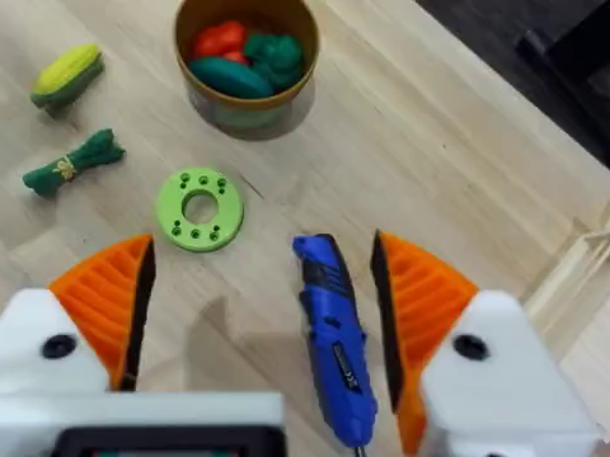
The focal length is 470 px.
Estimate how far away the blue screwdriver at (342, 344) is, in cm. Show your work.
Real size: about 5.1 cm
Endpoints: (311, 350), (363, 340)
Apparent size = sqrt((363 - 311)^2 + (350 - 340)^2) = 53 px
Distance = focal length * real size / apparent size = 470 * 5.1 / 53 = 45.2 cm
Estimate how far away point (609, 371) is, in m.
0.444
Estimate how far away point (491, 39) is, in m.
1.599
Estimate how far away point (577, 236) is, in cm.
52.6
